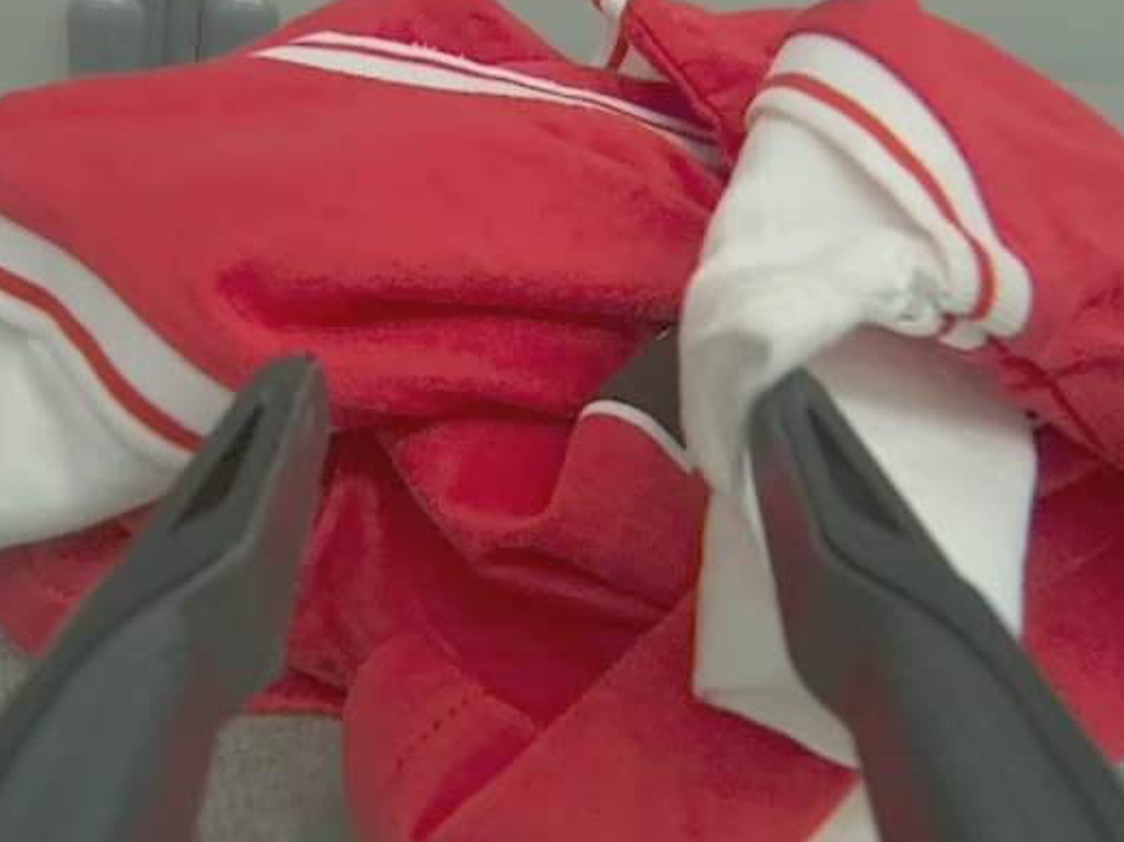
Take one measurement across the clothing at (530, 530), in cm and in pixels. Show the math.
Actual span ≈ 14.5 cm
Opposite edges: (357, 826), (842, 1)
Span in pixels = √((842 − 357)² + (826 − 1)²) = 957 px
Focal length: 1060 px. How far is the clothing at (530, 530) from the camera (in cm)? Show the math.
Depth = focal length × actual span ÷ span in pixels = 1060 × 14.5 ÷ 957 = 16.1 cm
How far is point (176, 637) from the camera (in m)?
0.08
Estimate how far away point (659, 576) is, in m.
0.15
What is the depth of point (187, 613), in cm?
7.7
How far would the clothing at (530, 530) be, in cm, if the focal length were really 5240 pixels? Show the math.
Depth = focal length × actual span ÷ span in pixels = 5240 × 14.5 ÷ 957 = 79.4 cm
